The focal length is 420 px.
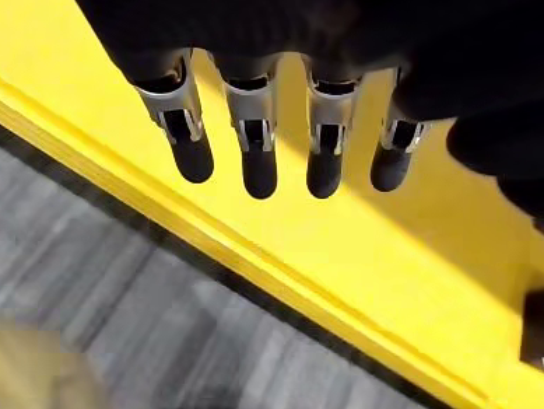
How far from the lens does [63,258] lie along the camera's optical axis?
22.44 inches

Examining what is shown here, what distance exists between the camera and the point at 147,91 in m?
0.129

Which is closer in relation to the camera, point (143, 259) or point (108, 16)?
point (108, 16)

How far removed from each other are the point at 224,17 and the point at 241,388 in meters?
0.564

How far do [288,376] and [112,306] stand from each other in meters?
0.252

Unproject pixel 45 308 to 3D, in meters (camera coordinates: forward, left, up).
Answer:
(0.541, 0.264, -0.126)

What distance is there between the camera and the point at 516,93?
0.190ft

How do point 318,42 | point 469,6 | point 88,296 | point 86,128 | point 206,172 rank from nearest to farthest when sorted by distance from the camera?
point 469,6 < point 318,42 < point 206,172 < point 86,128 < point 88,296

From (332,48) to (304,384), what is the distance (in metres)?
0.591

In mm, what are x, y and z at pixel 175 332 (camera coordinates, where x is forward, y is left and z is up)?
(576, 127, -171)

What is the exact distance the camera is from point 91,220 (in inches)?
23.54

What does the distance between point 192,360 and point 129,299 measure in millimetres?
114

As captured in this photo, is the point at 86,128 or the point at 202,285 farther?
the point at 202,285

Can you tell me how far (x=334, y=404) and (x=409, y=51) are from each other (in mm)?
618

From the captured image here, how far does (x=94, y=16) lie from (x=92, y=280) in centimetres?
53.6

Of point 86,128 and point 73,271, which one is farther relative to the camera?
point 73,271

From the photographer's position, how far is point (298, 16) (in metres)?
0.072

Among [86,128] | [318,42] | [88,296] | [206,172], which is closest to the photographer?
[318,42]

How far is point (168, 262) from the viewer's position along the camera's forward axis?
60.3cm

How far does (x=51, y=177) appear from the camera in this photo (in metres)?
0.601

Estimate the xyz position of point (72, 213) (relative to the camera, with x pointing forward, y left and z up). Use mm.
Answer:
(593, 251, -15)

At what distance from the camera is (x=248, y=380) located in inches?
22.61

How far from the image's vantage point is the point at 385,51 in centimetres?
6.8
